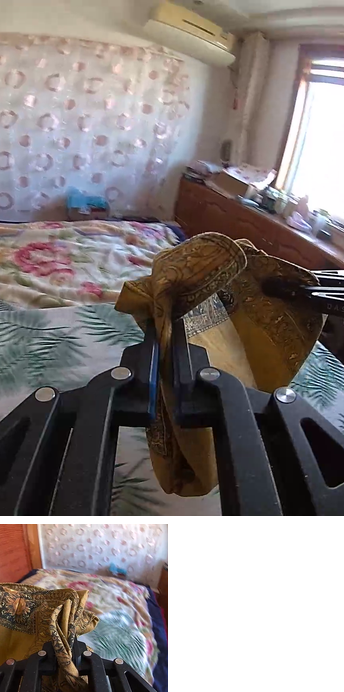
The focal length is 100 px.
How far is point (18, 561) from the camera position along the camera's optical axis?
887 millimetres

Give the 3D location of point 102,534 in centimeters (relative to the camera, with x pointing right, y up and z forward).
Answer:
(37.6, 120.5, 141.2)

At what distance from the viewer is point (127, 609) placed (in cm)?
76.9

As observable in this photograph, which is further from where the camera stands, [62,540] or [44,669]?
[62,540]

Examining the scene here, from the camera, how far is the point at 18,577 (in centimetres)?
96.3

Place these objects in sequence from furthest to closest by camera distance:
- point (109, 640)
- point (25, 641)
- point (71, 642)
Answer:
point (109, 640)
point (25, 641)
point (71, 642)

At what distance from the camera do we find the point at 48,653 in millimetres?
76

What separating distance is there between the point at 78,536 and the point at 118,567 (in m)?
0.88

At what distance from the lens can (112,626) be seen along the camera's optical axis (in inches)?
11.67

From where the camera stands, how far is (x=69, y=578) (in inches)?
44.94

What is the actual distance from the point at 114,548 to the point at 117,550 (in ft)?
0.19

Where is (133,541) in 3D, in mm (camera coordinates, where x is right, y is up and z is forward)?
(871, 1063, 1326)

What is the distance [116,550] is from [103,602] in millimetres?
1226

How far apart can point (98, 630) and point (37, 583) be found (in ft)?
2.97

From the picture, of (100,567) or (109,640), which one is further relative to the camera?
(100,567)

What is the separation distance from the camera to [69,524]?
4.608 ft

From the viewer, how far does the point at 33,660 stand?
6.2cm

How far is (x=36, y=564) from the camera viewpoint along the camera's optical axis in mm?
1927

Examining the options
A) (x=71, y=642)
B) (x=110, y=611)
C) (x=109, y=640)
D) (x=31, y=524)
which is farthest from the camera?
(x=31, y=524)

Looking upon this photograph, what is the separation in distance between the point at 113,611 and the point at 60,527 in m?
1.76

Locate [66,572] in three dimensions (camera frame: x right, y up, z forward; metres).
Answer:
(-0.208, 0.441, 1.244)

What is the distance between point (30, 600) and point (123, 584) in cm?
110.4
